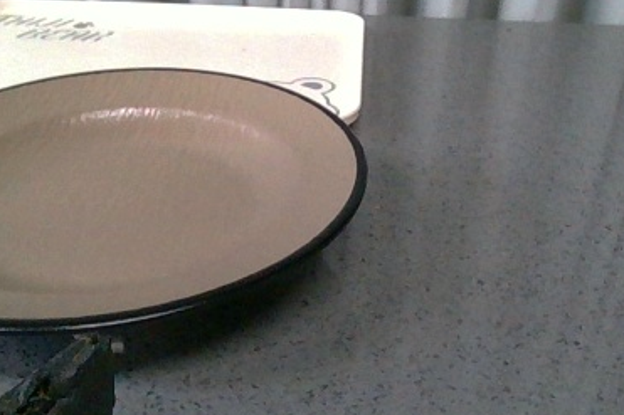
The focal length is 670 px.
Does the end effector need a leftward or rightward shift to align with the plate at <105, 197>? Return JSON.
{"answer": "left"}

